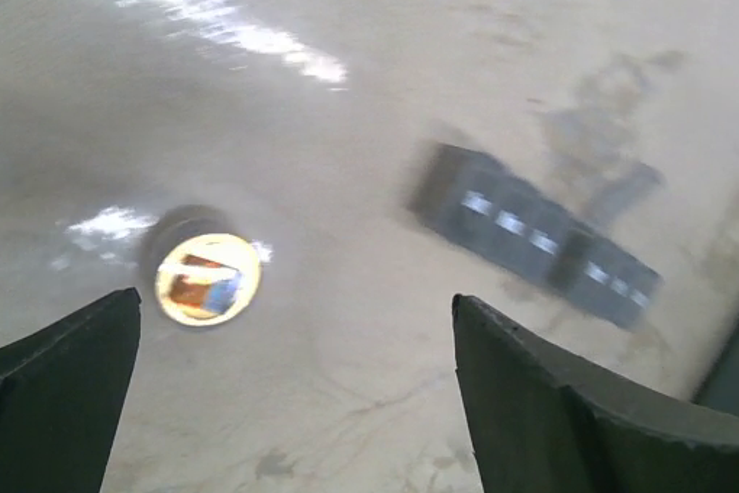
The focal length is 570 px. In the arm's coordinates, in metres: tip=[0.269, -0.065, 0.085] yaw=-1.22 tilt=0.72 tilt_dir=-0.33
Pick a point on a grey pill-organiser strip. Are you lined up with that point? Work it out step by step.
Grey pill-organiser strip: pixel (491, 212)
Where the gripper would land if lowered straight down: (217, 235)
Error right in the picture ≈ 0.122 m
Error up in the picture ≈ -0.006 m (measured parallel to the ground, though from here the point appears above the landing spot)
Picture right, in the arm's axes = (cos(yaw), sin(yaw)) = (cos(-1.22), sin(-1.22)) = (0.344, -0.939)
Picture up, in the arm's axes = (-sin(yaw), cos(yaw)) = (0.939, 0.344)
Move = error right × picture right + error up × picture up = 0.122 × (0.344, -0.939) + (-0.006) × (0.939, 0.344) = (0.036, -0.117) m
Goal = tip + move = (0.269, -0.065) + (0.036, -0.117) = (0.305, -0.182) m
Distance to move = √(0.036² + (-0.117)²) = 0.122 m
Lined up (within 0.02 m)? 0.122 ≥ 0.02, so no
